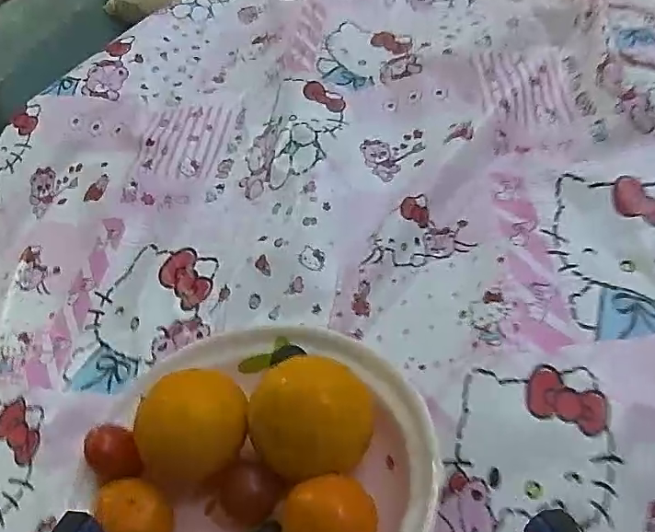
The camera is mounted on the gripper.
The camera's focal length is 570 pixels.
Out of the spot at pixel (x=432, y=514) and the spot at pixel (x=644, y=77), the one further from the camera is the spot at pixel (x=644, y=77).
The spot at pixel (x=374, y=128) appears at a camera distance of 47 cm.
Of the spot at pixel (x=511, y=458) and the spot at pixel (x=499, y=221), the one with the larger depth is the spot at pixel (x=499, y=221).
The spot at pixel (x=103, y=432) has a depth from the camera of 27 cm.
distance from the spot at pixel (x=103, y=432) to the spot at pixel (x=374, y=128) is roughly 33 cm
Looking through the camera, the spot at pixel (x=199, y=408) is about 26 cm away.
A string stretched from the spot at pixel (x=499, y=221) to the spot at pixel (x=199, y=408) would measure 22 cm.
